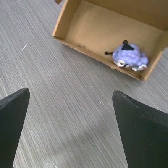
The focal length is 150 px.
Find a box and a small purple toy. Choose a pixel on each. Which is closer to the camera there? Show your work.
Box: pixel (102, 23), depth ≈ 29.3 cm
Small purple toy: pixel (129, 56), depth ≈ 23.6 cm
Depths: 23.6 < 29.3
Closer to the camera: small purple toy
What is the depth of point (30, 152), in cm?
23.6
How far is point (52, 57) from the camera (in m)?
0.31
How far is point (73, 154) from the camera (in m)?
0.23
